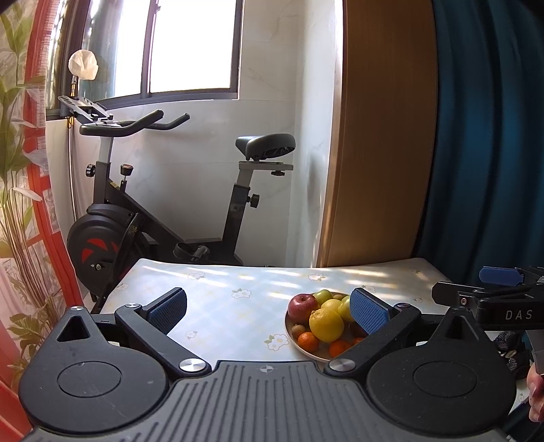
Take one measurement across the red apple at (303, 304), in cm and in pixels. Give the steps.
Physical size ≈ 6.2 cm
Edge pixels: (292, 320), (312, 294)
Size in pixels = √((312 − 292)² + (320 − 294)²) = 33 px
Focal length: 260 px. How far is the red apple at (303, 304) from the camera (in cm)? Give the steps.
Distance from the camera = focal length × physical size ÷ size in pixels = 260 × 6.2 ÷ 33 = 48.8 cm
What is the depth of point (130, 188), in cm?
115.1
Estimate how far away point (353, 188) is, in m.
0.64
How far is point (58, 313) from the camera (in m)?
0.59
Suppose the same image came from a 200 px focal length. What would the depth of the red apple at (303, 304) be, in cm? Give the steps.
Distance from the camera = focal length × physical size ÷ size in pixels = 200 × 6.2 ÷ 33 = 37.6 cm
